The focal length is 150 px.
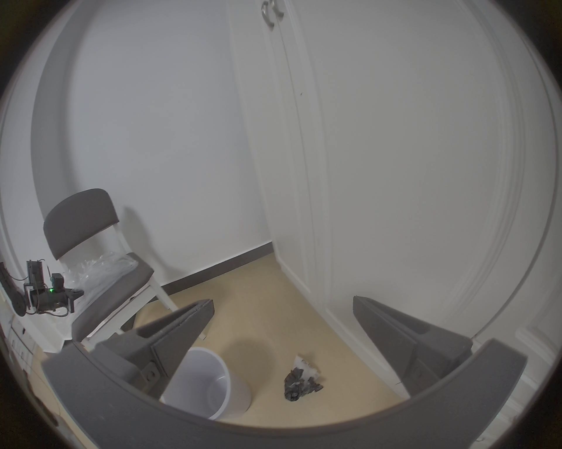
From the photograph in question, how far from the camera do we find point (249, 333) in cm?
58.9

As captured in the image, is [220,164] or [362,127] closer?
[362,127]

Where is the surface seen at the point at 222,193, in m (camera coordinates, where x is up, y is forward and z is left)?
(0.182, 0.818, 0.336)

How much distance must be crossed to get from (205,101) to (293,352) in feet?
4.03

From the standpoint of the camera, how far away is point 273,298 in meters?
0.76

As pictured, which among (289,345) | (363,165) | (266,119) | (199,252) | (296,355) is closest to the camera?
(363,165)

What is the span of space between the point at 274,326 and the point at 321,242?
1.607ft

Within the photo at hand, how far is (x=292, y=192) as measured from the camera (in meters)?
0.43

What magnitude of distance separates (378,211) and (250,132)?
560 millimetres

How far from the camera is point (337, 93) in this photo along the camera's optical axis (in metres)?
0.18

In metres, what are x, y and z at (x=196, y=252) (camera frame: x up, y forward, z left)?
(-0.166, 0.857, 0.527)

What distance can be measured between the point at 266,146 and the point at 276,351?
2.545ft

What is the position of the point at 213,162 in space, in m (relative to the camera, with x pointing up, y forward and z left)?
(0.337, 0.737, 0.365)

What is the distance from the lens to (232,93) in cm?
62.7

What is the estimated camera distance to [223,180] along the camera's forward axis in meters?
0.80

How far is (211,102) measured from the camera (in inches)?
23.85

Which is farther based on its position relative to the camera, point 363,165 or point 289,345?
point 289,345

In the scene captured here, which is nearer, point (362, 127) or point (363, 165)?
point (362, 127)

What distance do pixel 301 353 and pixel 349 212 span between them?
0.57 m

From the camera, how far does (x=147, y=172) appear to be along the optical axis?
0.59m

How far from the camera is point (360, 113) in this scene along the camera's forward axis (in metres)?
0.17

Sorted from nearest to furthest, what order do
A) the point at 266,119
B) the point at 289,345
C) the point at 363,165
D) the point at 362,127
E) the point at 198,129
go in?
the point at 362,127
the point at 363,165
the point at 266,119
the point at 289,345
the point at 198,129

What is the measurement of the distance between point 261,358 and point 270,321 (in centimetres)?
18.0
